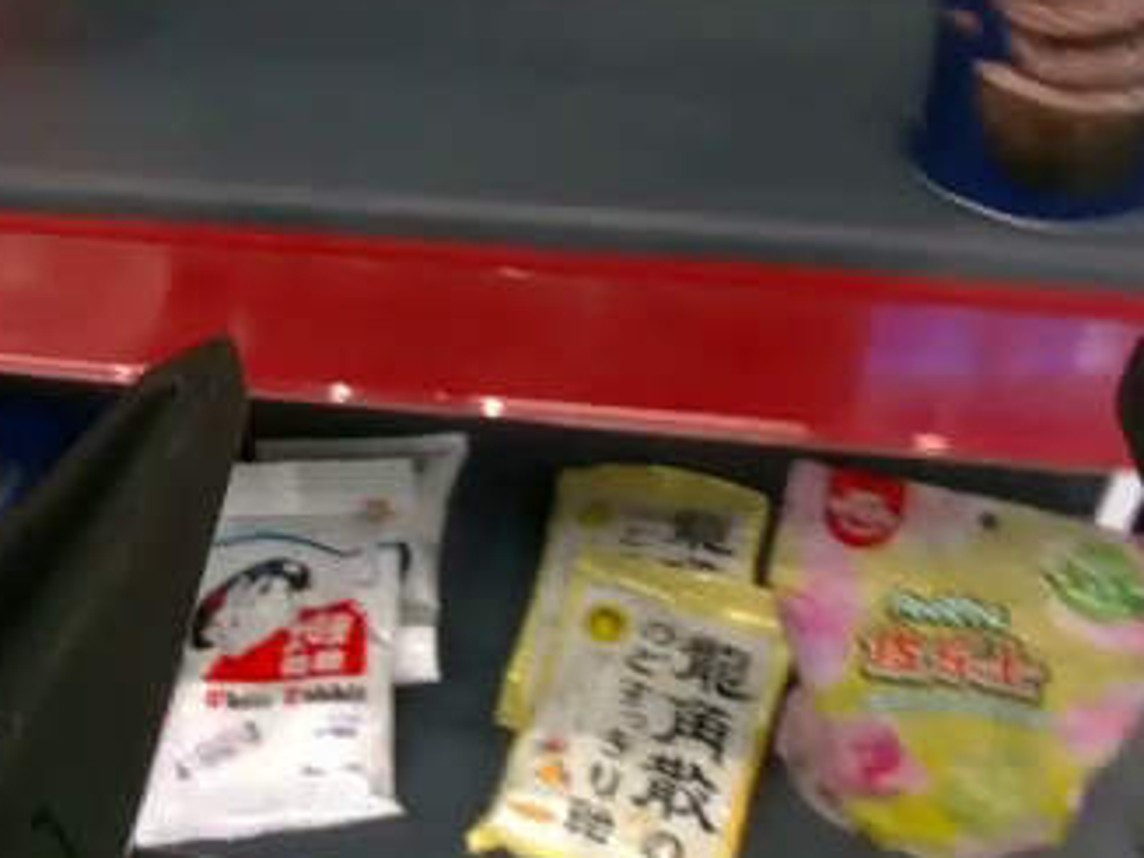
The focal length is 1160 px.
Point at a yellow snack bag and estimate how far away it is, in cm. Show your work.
Position in the image: (627, 786)
Edges: (547, 697), (757, 766)
Span in the image = sqrt((757 - 547)**2 + (766 - 697)**2) = 221 px
Physical span ~ 11.8 cm
Distance = focal length * physical span / span in the image = 1160 * 11.8 / 221 = 61.9 cm
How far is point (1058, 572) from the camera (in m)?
0.494
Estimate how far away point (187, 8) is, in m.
0.357
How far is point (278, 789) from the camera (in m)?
0.609
